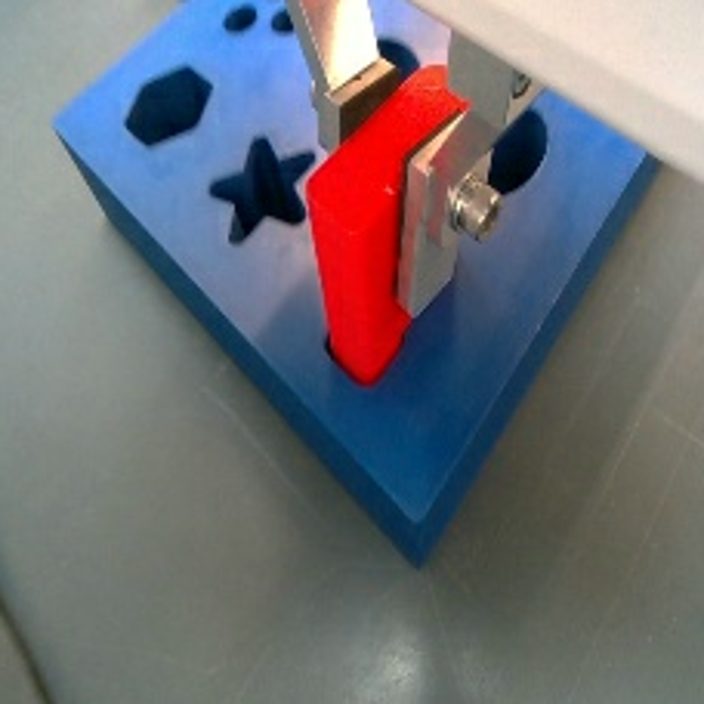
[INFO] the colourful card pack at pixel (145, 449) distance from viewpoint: Not in the image
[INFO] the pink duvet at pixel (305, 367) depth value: Pink duvet not visible
[INFO] blue block pixel: (189, 199)
